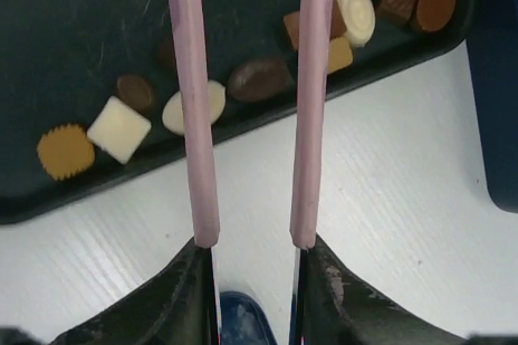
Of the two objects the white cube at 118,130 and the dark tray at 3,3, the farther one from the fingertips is the dark tray.
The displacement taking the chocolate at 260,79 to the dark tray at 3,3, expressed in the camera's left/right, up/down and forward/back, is 14.8 cm left, 3.9 cm up and 2.5 cm back.
